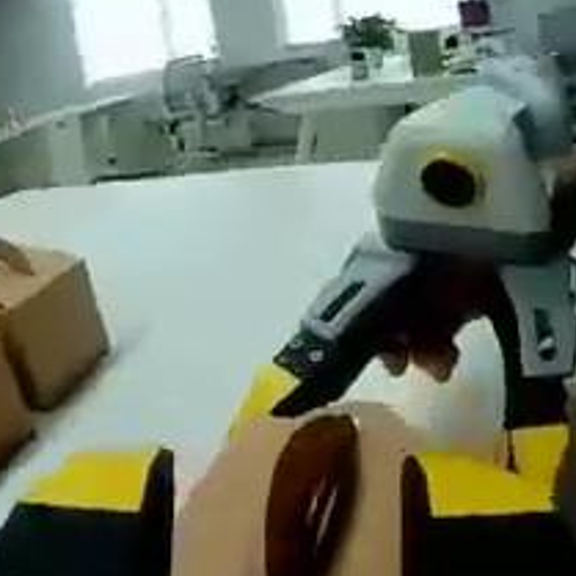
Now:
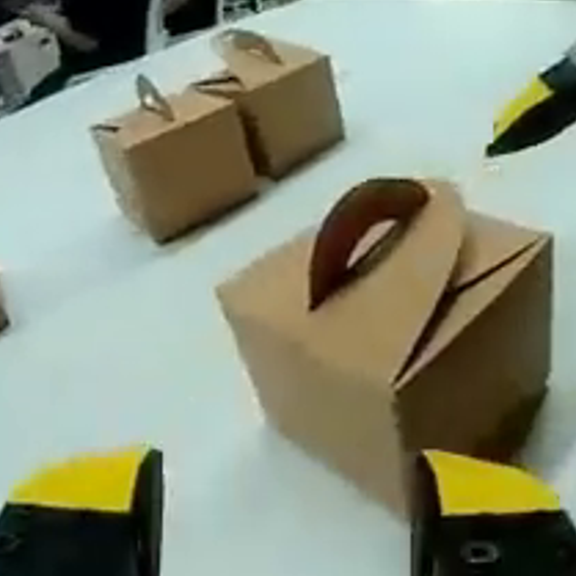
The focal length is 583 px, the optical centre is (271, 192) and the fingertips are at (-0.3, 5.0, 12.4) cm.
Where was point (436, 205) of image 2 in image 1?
[369, 443]
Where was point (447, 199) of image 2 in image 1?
[377, 436]
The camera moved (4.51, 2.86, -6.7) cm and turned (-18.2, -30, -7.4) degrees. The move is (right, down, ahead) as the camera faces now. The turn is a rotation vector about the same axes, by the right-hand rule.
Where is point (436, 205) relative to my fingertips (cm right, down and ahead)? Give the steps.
In image 1: (369, 443)
Lens distortion: significant, but it mostly cancels in the depth
Corrected for the turn = (369, 443) rotated by (18.2, 30, 7.4) degrees = (692, 308)
Shift in x = 692 - 436 = 256 px
Pixels from centre = 692 - 271 = 421 px
Depth = (focal length * move right - pixels from centre * move ahead) / shift = (583 * 4.51 - 421 * (-6.7)) / 256 = (2629.33 - (-2820.7)) / 256 = 5450.03 / 256 = 21.3 cm
Right of the camera ≈ 6.2 cm
Down from the camera ≈ 0.5 cm
Offset = (right, down, depth) - fingertips = (6.2, 0.5, 21.3) - (-0.3, 5.0, 12.4) = (6.5, -4.5, 8.9) cm
If I closed now, would that point be between the fingertips? no
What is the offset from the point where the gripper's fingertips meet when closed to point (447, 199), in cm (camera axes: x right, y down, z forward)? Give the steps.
In image 1: (377, 436)
Lens distortion: significant, but it mostly cancels in the depth
Corrected for the turn = (377, 436) rotated by (18.2, 30, 7.4) degrees = (705, 304)
Shift in x = 705 - 447 = 258 px
Pixels from centre = 705 - 271 = 434 px
Depth = (focal length * move right - pixels from centre * move ahead) / shift = (583 * 4.51 - 434 * (-6.7)) / 258 = (2629.33 - (-2907.8)) / 258 = 5537.13 / 258 = 21.5 cm
Right of the camera ≈ 6.7 cm
Down from the camera ≈ 0.3 cm
Offset = (right, down, depth) - fingertips = (6.7, 0.3, 21.5) - (-0.3, 5.0, 12.4) = (7.0, -4.7, 9.1) cm
If I closed now, would that point be between the fingertips? no
